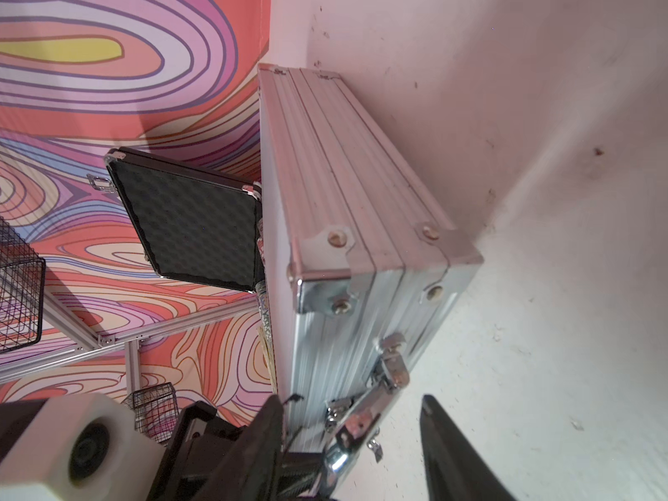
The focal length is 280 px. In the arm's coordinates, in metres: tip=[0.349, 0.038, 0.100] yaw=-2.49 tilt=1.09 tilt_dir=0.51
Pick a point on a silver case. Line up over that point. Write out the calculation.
Silver case: at (342, 183)
Where the gripper would land: (520, 332)
Error right in the image ≈ -0.039 m
Error up in the image ≈ 0.065 m
Image right, in the arm's axes = (cos(yaw), sin(yaw)) = (cos(-2.49), sin(-2.49)) = (-0.795, -0.606)
Image up, in the arm's axes = (-sin(yaw), cos(yaw)) = (0.606, -0.795)
Move = error right × image right + error up × image up = -0.039 × (-0.795, -0.606) + 0.065 × (0.606, -0.795) = (0.070, -0.028) m
New position = tip + move = (0.349, 0.038) + (0.070, -0.028) = (0.419, 0.010) m
Length of the move = √(0.070² + (-0.028)²) = 0.075 m
Lined up already (within 0.02 m)? 0.075 ≥ 0.02, so no
